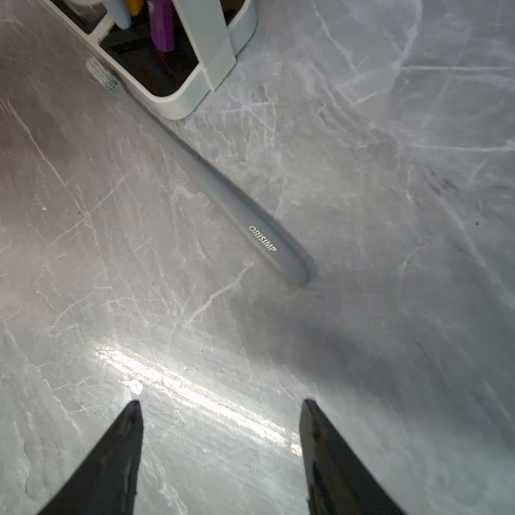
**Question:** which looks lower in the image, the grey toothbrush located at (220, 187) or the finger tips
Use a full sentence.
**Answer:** The finger tips are lower in the image.

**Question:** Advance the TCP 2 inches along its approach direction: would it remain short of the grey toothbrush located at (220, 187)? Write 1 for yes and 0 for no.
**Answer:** 1

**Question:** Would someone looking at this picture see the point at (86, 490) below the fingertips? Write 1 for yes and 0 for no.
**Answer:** 1.

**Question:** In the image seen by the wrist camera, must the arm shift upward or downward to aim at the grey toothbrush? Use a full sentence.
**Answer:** In the gripper's camera frame, the direction toward the grey toothbrush is up.

